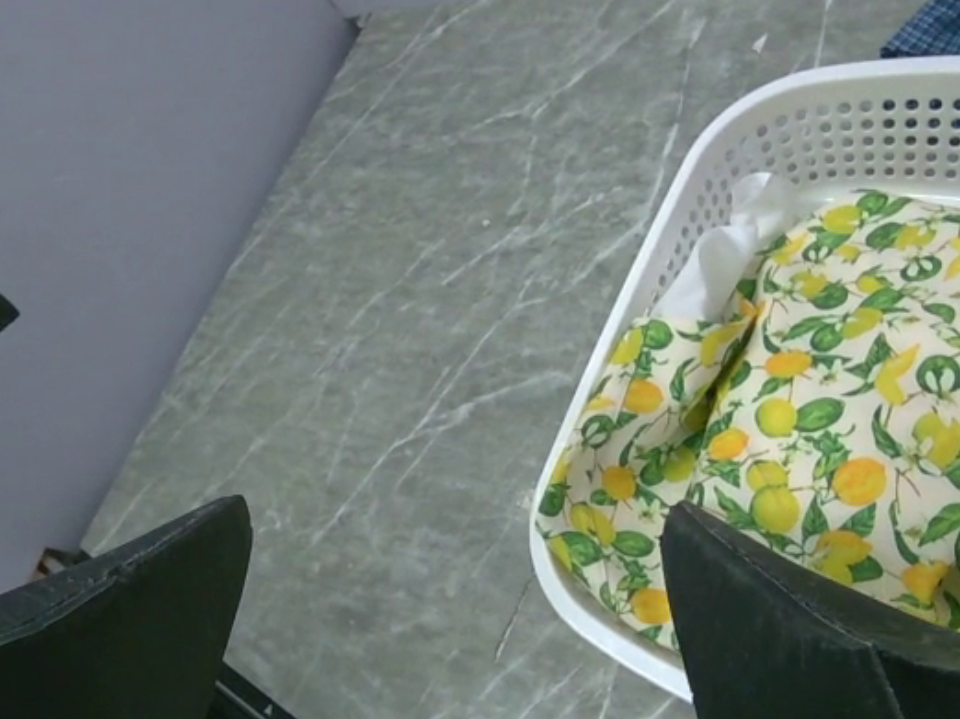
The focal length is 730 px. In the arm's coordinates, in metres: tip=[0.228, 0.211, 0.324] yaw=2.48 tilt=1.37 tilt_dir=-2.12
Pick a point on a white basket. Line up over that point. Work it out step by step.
White basket: pixel (944, 129)
Where the gripper would land: (768, 687)
Error right in the image ≈ 0.153 m
Error up in the image ≈ 0.271 m
Image right, in the arm's axes = (cos(yaw), sin(yaw)) = (cos(2.48), sin(2.48)) = (-0.789, 0.614)
Image up, in the arm's axes = (-sin(yaw), cos(yaw)) = (-0.614, -0.789)
Move = error right * image right + error up * image up = 0.153 * (-0.789, 0.614) + 0.271 * (-0.614, -0.789) = (-0.287, -0.120) m
Goal = tip + move = (0.228, 0.211) + (-0.287, -0.120) = (-0.059, 0.091) m
Length of the move = sqrt((-0.287)^2 + (-0.120)^2) = 0.311 m
Lined up before the move (within 0.02 m)? 0.311 >= 0.02, so no
